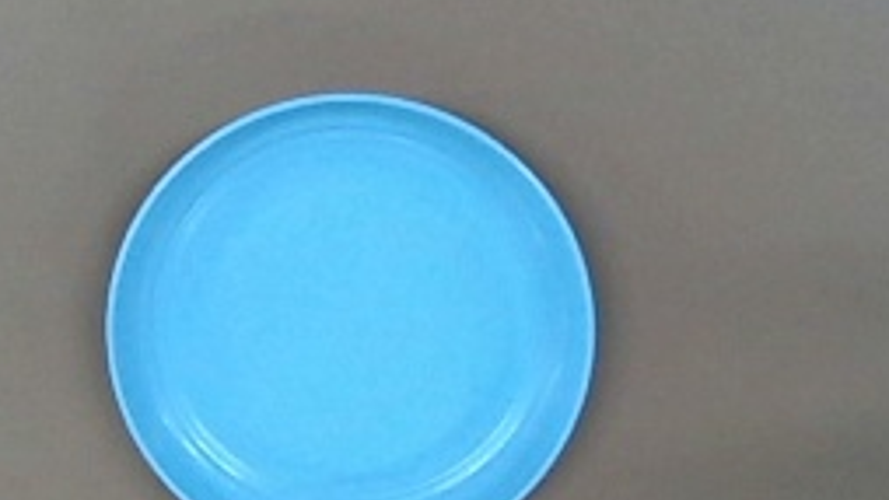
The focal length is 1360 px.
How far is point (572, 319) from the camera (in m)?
0.56
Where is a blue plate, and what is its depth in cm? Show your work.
Location: (355, 333)
Endpoints: (106, 332), (596, 332)
Size in pixels = 596 - 106 = 490 px
Physical size ≈ 20.2 cm
Depth = focal length · physical size / size in pixels = 1360 · 20.2 / 490 = 56.1 cm
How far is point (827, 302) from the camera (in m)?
0.57
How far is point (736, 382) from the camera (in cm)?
57.9
